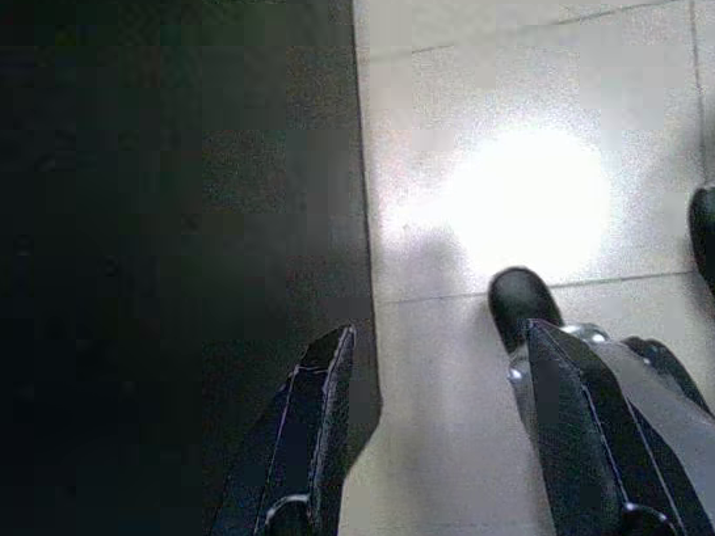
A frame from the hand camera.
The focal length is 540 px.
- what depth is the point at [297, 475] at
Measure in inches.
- 2.9 in.
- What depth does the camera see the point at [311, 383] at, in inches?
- 3.6 in.
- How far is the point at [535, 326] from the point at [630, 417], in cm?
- 3.6 cm.
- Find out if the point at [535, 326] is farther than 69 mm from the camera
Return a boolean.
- True
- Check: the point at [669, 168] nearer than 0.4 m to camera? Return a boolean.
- False
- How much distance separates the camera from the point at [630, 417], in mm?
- 80 mm.
